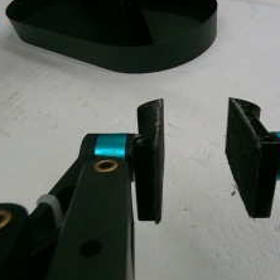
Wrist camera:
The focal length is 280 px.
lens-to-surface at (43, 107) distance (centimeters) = 26.8
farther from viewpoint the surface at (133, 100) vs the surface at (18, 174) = surface at (133, 100)
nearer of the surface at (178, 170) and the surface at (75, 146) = surface at (178, 170)
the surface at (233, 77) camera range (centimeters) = 24.3
